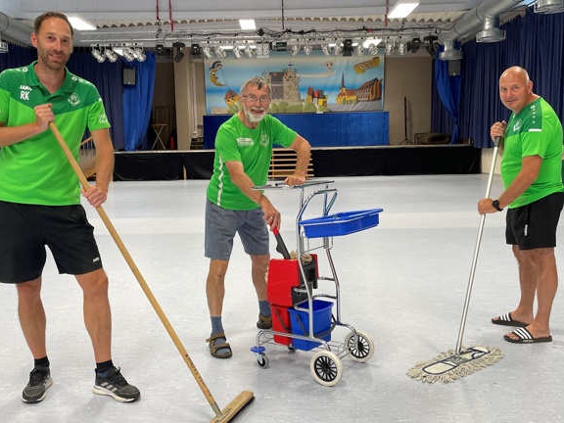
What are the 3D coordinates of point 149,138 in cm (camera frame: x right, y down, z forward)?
(-423, -233, 1926)

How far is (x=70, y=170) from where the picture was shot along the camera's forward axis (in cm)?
247

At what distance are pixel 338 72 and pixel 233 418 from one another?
1658 cm

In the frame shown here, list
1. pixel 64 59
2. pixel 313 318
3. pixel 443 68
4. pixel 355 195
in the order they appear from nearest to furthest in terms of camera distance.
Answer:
1. pixel 64 59
2. pixel 313 318
3. pixel 355 195
4. pixel 443 68

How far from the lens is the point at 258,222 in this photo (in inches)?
125

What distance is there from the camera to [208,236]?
10.2ft

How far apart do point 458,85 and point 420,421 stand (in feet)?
54.7

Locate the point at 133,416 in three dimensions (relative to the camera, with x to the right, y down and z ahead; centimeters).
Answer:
(-58, 80, 235)

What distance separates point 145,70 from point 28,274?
16.1m

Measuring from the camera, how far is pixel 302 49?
17.4 metres

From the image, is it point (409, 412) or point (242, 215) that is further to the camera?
point (242, 215)

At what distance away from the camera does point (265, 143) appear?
3.11m

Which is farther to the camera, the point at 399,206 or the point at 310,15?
the point at 310,15

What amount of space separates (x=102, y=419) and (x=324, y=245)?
3.92 feet

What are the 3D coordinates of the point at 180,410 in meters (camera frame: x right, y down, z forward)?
(-0.40, 0.79, 2.40)

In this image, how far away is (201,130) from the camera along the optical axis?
62.6 ft

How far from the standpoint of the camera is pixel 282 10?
13.7 meters

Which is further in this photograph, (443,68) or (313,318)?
(443,68)

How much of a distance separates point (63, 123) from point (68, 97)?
110 millimetres

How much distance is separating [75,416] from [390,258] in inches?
137

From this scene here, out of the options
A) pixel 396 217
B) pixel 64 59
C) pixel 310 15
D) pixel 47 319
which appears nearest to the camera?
pixel 64 59

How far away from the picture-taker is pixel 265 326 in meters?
3.39

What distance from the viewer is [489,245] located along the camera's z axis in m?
5.83
